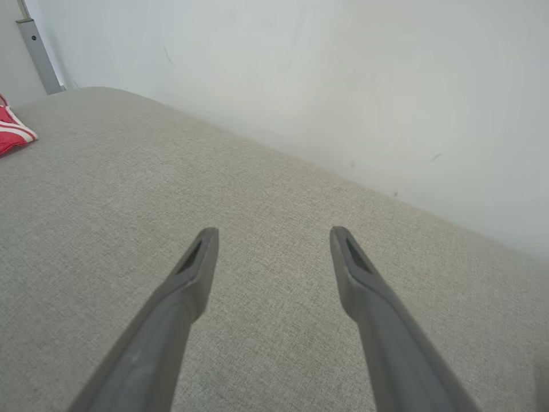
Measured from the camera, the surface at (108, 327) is 18.4 centimeters away.
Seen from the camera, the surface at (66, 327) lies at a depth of 18.3 centimeters.
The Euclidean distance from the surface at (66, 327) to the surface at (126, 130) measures 26.7 centimeters.
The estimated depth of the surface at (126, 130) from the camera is 37.1 centimeters.
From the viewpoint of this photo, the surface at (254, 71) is 49.9 centimeters away.
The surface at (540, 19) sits 27.3 centimeters from the camera.
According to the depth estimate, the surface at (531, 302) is 23.2 centimeters from the camera.
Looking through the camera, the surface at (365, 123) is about 44.4 centimeters away.
